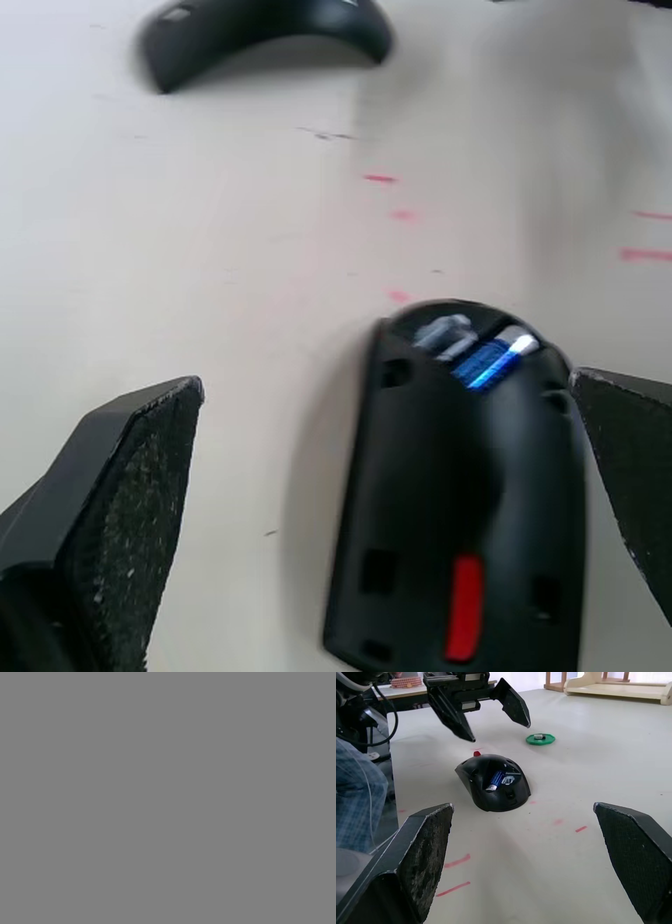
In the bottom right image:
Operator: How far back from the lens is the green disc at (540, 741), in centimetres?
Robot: 33.0
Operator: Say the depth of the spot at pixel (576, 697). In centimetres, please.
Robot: 66.1
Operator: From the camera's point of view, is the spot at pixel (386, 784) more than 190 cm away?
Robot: no
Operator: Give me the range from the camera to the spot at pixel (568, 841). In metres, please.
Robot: 0.158
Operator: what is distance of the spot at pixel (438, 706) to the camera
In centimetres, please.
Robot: 20.8
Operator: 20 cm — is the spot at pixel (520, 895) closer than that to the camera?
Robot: yes
